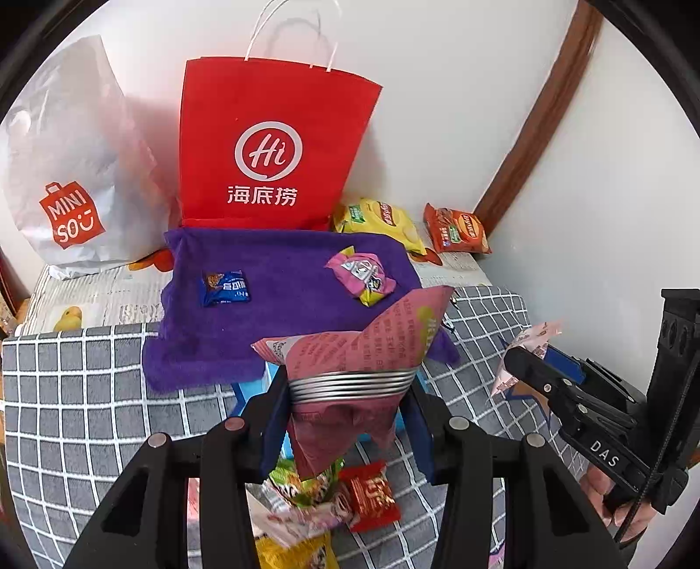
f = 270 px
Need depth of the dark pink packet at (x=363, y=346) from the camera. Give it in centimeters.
9.3 cm.
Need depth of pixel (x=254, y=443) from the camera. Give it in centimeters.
6.9 cm.
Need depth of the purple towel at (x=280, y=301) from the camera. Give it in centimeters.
34.1 cm.
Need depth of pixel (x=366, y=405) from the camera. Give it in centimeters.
8.8 cm.
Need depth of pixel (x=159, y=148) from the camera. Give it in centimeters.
28.5 cm.
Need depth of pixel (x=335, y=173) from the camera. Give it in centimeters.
33.7 cm.
